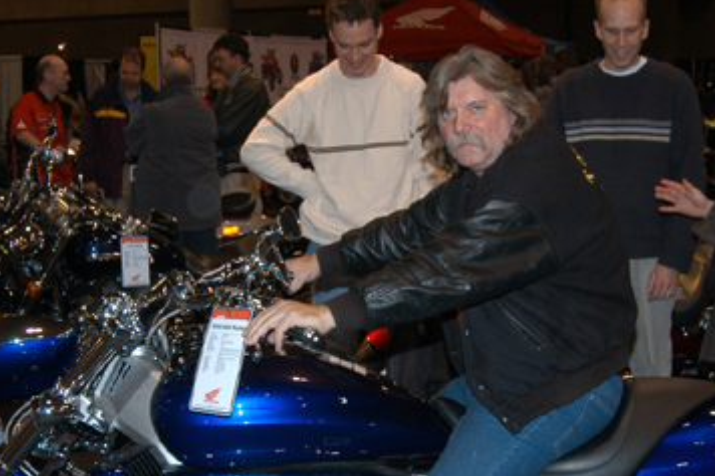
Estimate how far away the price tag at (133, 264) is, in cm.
480.0
